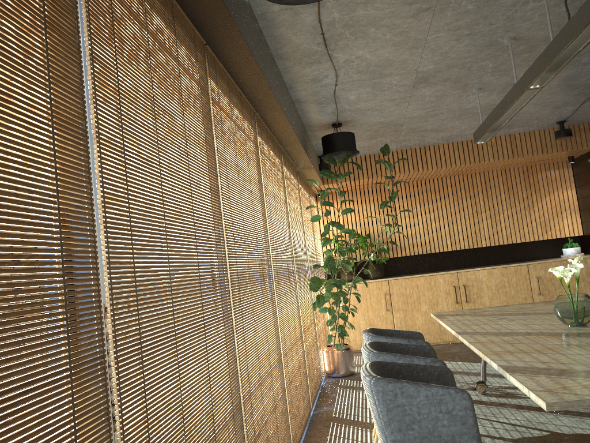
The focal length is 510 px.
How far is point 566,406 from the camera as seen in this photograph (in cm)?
222

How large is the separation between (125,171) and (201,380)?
1047mm

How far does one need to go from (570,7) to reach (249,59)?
275 cm

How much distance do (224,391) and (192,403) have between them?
1.61 feet

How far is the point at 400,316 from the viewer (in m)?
9.29

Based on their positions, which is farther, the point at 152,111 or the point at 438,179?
the point at 438,179

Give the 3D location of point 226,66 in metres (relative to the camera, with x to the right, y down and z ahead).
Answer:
(-0.47, -1.07, 3.51)

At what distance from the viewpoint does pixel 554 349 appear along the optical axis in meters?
3.29

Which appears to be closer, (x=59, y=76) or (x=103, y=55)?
(x=59, y=76)

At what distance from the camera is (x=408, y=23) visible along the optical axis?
415cm

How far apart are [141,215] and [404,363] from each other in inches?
94.6

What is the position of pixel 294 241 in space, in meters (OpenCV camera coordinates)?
(-0.01, 0.25, 6.15)

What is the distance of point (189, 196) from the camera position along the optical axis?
8.21ft

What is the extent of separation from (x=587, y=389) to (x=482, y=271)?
7.10 metres

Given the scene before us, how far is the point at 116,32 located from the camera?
6.26 feet

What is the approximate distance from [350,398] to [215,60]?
14.7ft

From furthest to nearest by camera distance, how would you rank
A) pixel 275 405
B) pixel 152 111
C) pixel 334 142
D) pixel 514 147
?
pixel 514 147, pixel 334 142, pixel 275 405, pixel 152 111

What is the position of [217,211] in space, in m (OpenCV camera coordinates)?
(-0.45, -0.06, 2.95)

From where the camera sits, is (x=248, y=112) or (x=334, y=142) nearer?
(x=248, y=112)

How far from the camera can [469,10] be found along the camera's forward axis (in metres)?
4.04

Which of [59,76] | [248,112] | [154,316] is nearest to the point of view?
[59,76]

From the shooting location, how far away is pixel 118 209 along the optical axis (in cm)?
173

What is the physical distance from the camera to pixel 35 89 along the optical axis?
1354 mm
